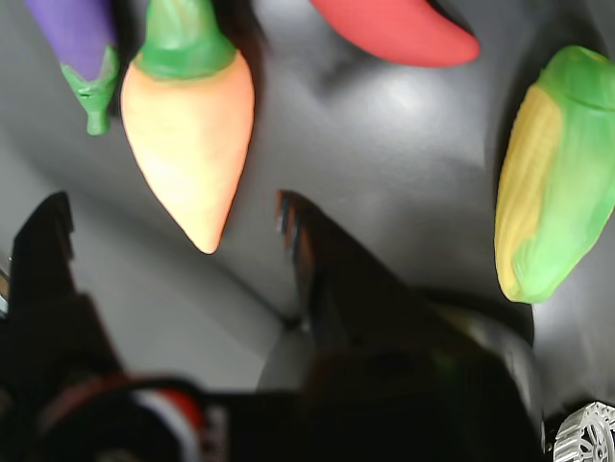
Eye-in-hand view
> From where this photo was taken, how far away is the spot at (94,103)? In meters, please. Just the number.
0.167
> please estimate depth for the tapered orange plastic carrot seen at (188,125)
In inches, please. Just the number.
5.5
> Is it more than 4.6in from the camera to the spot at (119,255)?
yes
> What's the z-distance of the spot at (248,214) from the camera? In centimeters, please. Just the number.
21.9
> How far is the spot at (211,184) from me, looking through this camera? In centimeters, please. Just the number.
17.1
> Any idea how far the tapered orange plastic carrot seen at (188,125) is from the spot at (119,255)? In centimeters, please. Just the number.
16.5
